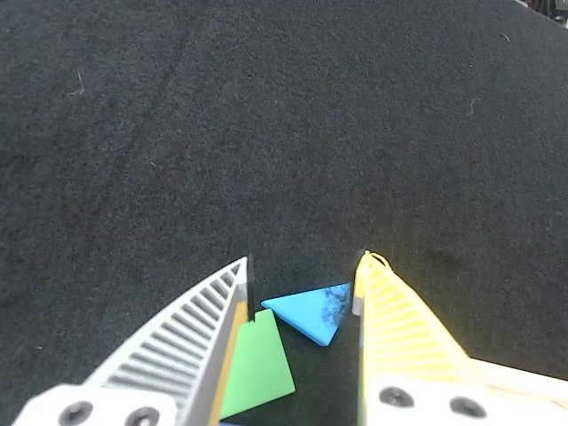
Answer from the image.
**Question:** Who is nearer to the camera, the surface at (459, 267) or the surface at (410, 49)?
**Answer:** surface at (459, 267)

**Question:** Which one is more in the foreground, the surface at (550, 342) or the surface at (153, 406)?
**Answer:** surface at (153, 406)

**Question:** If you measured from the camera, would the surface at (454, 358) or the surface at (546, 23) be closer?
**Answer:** surface at (454, 358)

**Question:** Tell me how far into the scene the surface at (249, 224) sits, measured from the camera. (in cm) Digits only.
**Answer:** 19.5

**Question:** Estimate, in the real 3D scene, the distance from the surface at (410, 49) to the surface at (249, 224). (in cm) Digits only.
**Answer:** 15.8

